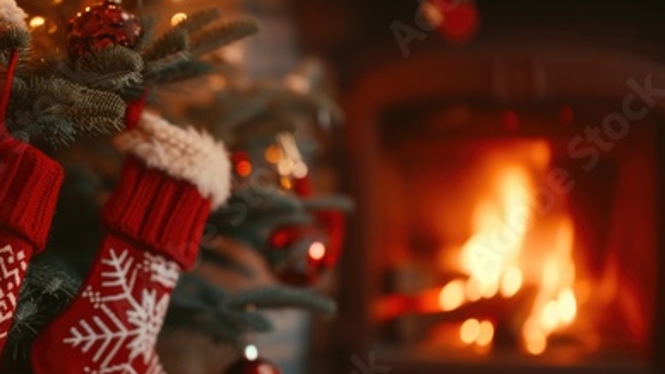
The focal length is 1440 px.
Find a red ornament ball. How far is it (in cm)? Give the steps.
Location: (101, 30)
Edges: (67, 38), (137, 19)
Apparent size = √((137 - 67)² + (38 - 19)²) = 73 px
Physical size ≈ 5.3 cm
Depth = focal length · physical size / apparent size = 1440 · 5.3 / 73 = 104.5 cm
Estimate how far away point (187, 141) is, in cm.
108.0
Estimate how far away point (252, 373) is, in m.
1.216
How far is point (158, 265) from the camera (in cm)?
109.0
